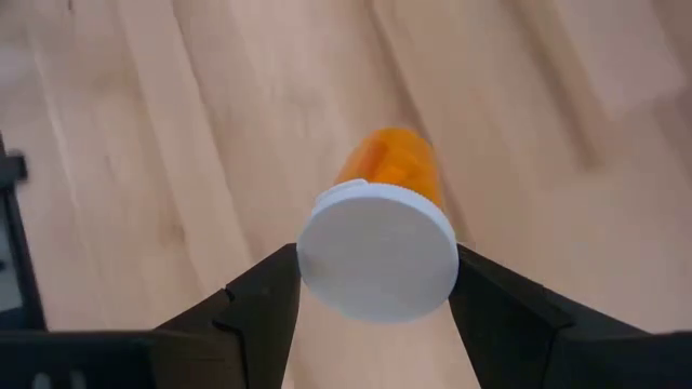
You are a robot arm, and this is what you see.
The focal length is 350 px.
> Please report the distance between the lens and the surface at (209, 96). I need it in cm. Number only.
25.8
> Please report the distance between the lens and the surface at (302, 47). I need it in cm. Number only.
24.1
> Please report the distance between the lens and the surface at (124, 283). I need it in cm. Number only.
27.2
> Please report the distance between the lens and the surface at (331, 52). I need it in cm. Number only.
23.6
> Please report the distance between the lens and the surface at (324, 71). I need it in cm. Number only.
23.6
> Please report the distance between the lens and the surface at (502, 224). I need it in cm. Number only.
20.5
